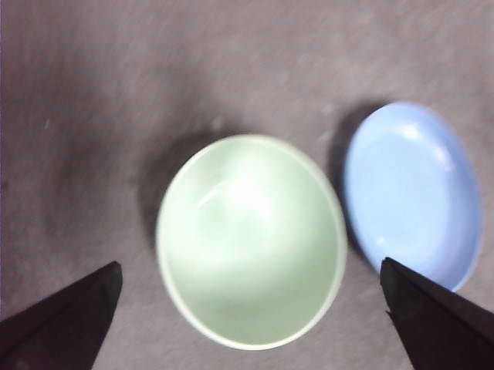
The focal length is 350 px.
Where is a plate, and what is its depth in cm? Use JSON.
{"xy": [414, 195], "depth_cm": 38.5}
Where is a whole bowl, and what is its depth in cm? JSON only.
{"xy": [251, 241], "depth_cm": 28.1}
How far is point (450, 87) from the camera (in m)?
0.462
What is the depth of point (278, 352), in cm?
28.2
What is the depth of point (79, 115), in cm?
24.1
